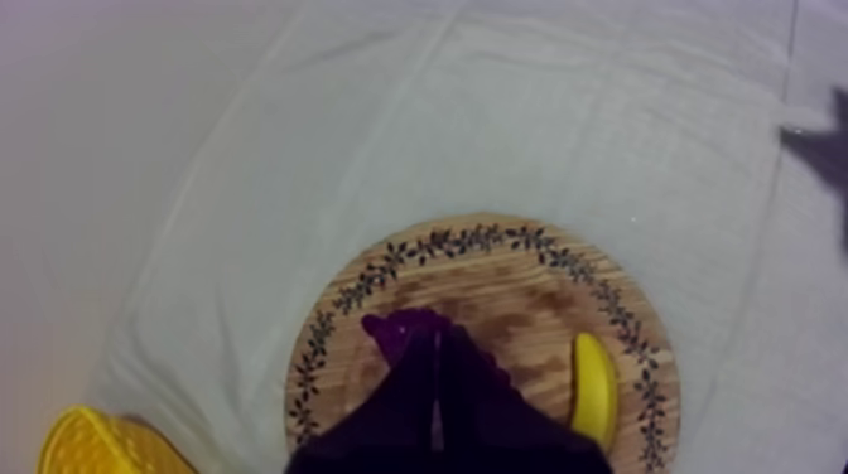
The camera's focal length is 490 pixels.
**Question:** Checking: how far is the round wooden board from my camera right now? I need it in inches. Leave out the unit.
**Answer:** 15.1

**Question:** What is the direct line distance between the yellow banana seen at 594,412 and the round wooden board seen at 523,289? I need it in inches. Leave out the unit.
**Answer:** 4.5

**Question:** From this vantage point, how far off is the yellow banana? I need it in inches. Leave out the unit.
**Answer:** 12.4

